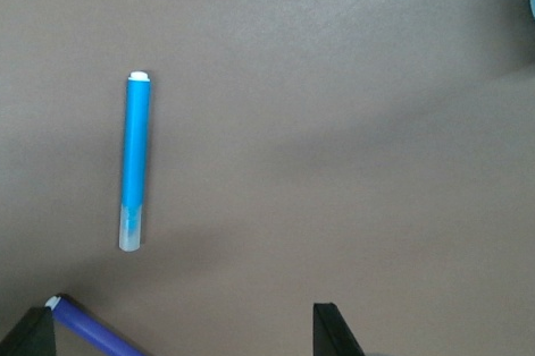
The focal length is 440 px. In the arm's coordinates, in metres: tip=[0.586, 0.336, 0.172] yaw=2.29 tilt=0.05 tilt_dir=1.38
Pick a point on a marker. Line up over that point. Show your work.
Marker: at (67, 314)
Going straight down, the gripper lands at: (188, 195)
Gap right in the picture ≈ -0.095 m
Gap up in the picture ≈ -0.088 m
Picture right, in the arm's axes = (cos(yaw), sin(yaw)) = (cos(2.29), sin(2.29)) = (-0.659, 0.752)
Picture up, in the arm's axes = (-sin(yaw), cos(yaw)) = (-0.752, -0.659)
Move = gap right × picture right + gap up × picture up = -0.095 × (-0.659, 0.752) + (-0.088) × (-0.752, -0.659) = (0.129, -0.013) m
Goal = tip + move = (0.586, 0.336) + (0.129, -0.013) = (0.715, 0.323) m
Length of the move = √(0.129² + (-0.013)²) = 0.130 m
Lined up before moving (within 0.02 m)? 0.130 ≥ 0.02, so no
